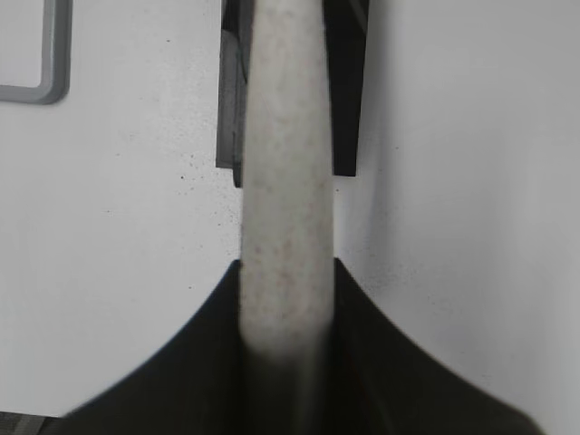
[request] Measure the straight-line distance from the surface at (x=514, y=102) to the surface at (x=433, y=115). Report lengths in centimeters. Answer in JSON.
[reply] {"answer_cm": 4.3}
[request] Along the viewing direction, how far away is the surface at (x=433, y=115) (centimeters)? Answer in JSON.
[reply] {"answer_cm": 24.5}
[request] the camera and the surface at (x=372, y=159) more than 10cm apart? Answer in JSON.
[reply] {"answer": true}
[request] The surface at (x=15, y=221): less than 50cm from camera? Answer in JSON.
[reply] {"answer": true}
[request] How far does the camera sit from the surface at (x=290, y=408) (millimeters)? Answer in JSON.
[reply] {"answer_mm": 82}
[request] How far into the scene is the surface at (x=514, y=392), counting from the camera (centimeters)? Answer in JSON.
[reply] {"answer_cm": 26.2}
